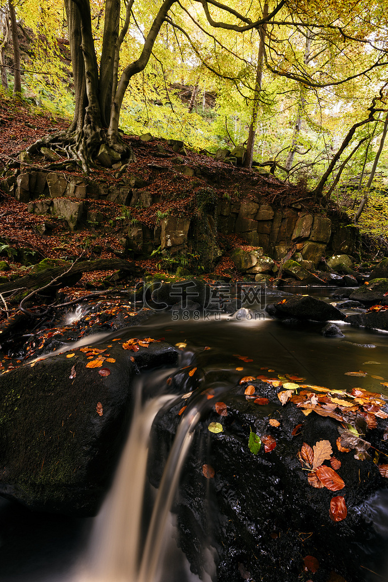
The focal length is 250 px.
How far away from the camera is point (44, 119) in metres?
15.5

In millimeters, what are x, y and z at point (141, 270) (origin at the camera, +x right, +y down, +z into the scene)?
(-1755, -647, 8360)

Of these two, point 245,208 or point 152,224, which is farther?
point 245,208

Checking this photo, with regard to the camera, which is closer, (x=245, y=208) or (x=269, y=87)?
(x=245, y=208)

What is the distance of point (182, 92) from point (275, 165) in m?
17.6

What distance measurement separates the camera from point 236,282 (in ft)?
32.8

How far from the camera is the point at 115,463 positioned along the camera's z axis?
8.26 feet

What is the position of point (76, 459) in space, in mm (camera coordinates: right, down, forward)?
(-1072, 1548, 2237)

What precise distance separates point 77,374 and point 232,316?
4.53 meters

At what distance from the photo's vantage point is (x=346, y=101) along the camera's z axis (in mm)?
12019

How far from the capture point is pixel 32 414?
246cm

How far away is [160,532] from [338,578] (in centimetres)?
154

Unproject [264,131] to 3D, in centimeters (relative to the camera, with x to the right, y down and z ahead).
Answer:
(447, -997, 1594)

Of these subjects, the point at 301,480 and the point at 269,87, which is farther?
the point at 269,87

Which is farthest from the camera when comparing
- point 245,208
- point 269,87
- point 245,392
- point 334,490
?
point 269,87

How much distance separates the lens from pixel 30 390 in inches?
102

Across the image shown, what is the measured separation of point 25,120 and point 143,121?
647 centimetres

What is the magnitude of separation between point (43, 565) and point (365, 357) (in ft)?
14.9

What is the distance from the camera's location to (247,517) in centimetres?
172

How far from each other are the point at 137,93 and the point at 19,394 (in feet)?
55.4

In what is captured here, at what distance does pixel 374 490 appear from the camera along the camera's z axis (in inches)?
58.2

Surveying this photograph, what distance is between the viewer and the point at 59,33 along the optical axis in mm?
15825

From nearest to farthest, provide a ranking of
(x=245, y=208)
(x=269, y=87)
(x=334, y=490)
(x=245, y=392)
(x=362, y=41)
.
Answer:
(x=334, y=490) < (x=245, y=392) < (x=362, y=41) < (x=245, y=208) < (x=269, y=87)
